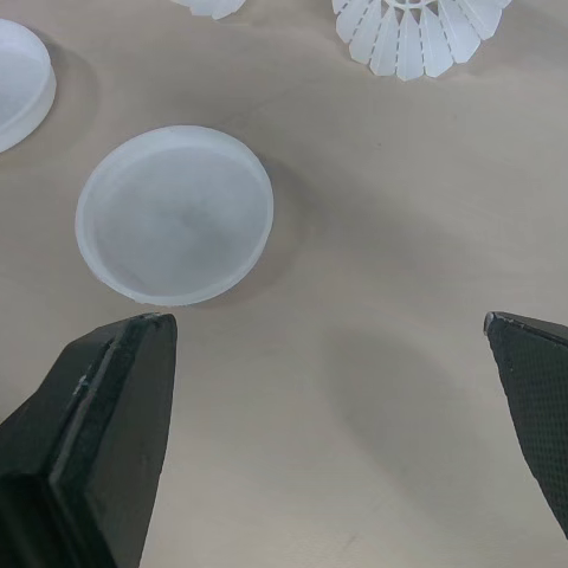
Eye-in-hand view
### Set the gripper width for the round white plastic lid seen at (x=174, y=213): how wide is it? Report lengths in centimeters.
7

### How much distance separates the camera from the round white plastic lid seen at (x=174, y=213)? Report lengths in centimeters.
15

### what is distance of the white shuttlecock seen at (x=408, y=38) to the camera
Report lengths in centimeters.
17

